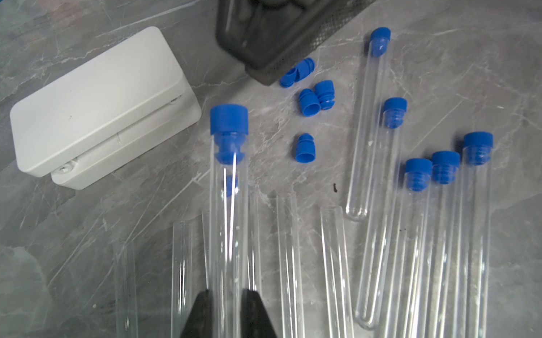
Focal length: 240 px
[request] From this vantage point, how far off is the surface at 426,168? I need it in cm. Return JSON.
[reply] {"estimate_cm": 19.3}
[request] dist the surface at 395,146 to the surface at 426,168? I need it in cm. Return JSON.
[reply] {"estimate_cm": 2.7}
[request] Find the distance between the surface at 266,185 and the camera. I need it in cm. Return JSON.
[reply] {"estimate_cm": 20.3}
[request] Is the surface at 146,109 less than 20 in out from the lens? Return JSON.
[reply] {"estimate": true}
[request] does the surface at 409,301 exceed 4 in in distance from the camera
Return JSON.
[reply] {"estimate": true}
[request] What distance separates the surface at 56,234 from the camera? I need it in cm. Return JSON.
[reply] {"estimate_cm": 19.1}
